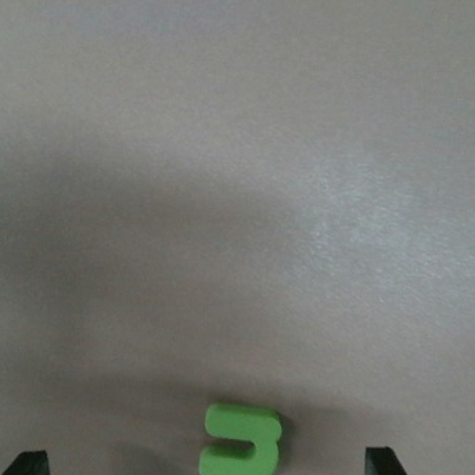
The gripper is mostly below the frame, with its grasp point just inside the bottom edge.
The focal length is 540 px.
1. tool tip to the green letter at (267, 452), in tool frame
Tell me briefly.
I'd say 18 mm right, 0 mm up and 4 mm forward.
